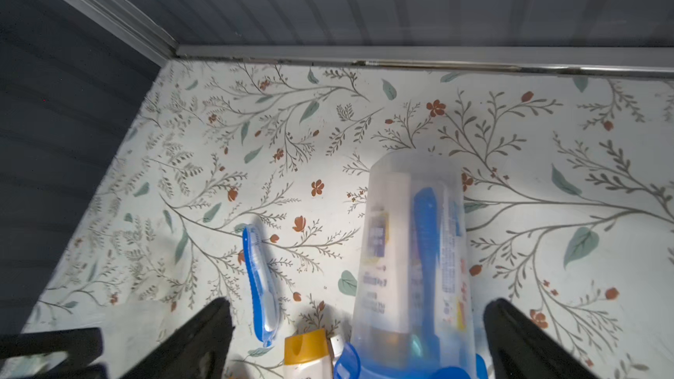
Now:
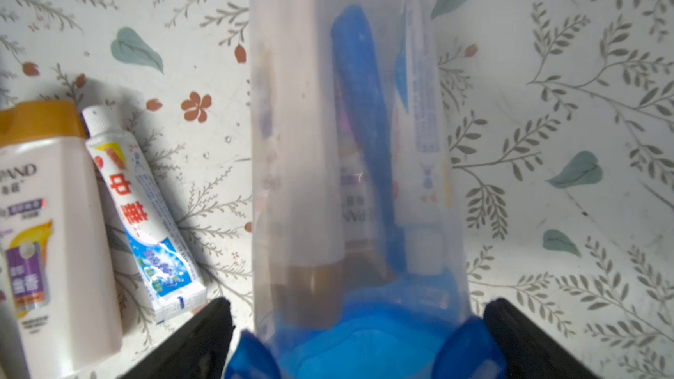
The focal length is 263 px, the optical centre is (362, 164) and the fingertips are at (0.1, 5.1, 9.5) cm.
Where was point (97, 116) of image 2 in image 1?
[338, 342]
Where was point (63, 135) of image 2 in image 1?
[322, 356]
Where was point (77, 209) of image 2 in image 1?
out of view
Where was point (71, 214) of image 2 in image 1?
out of view
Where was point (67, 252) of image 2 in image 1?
out of view
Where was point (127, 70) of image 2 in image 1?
[346, 299]
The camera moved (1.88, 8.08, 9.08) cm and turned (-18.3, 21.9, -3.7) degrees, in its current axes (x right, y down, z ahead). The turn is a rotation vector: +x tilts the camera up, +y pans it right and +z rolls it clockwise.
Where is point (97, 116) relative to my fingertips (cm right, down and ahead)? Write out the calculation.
Same point in image 1: (338, 342)
Lens distortion: small
Without the rotation = (338, 342) rotated by (18.3, -21.9, 3.7) degrees = (230, 245)
Shift in x = 230 - 97 = 133 px
Pixels from centre = 230 - 362 = -132 px
Depth = (focal length × move right - pixels from centre × move ahead) / shift = (263 × 1.88 - (-132) × 9.08) / 133 = (494.44 - (-1198.56)) / 133 = 1693 / 133 = 12.7 cm
Right of the camera = (x - centre x) × depth / focal length = (97 - 362) × 12.7 / 263 = -12.8 cm
Down from the camera = (y - centre y) × depth / focal length = (116 - 164) × 12.7 / 263 = -2.3 cm
From the fingertips = (right, down, depth) - fingertips = (-12.8, -2.3, 12.7) - (0.1, 5.1, 9.5) = (-12.9, -7.4, 3.2) cm
Would closing now pinch that exact spot? no
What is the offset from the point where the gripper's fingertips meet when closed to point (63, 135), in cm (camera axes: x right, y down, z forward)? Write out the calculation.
Same point in image 1: (322, 356)
Lens distortion: small
Without the rotation = (322, 356) rotated by (18.3, -21.9, 3.7) degrees = (213, 259)
Shift in x = 213 - 63 = 150 px
Pixels from centre = 213 - 362 = -149 px
Depth = (focal length × move right - pixels from centre × move ahead) / shift = (263 × 1.88 - (-149) × 9.08) / 150 = (494.44 - (-1352.92)) / 150 = 1847.36 / 150 = 12.3 cm
Right of the camera = (x - centre x) × depth / focal length = (63 - 362) × 12.3 / 263 = -14.0 cm
Down from the camera = (y - centre y) × depth / focal length = (135 - 164) × 12.3 / 263 = -1.4 cm
From the fingertips = (right, down, depth) - fingertips = (-14.0, -1.4, 12.3) - (0.1, 5.1, 9.5) = (-14.1, -6.5, 2.8) cm
Would closing now pinch that exact spot? no
